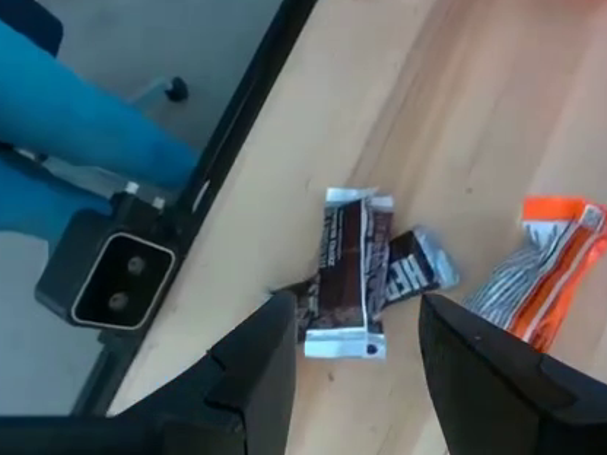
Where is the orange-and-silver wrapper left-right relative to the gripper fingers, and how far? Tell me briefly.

It's 8.2 cm to the right.

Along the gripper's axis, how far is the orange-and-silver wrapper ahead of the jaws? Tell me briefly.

About 7.3 cm, forward only.

